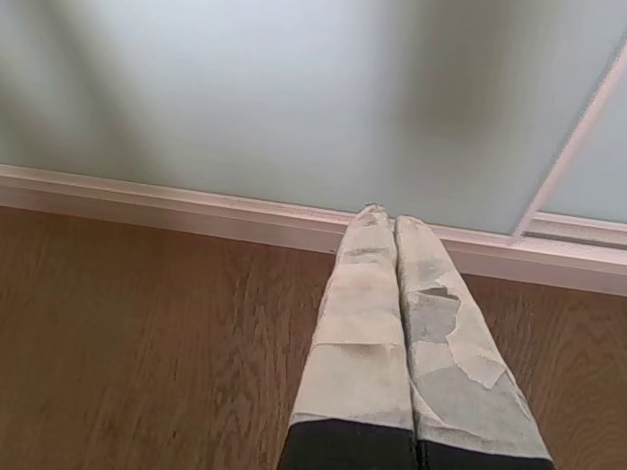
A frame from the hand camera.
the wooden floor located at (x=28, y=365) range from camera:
0.713 m.
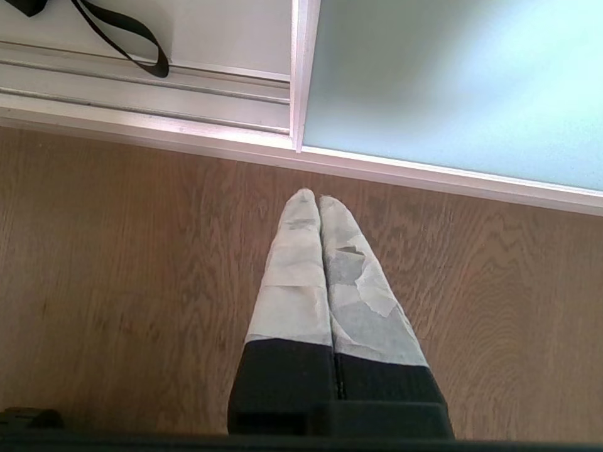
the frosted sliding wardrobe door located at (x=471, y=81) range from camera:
0.296 m.
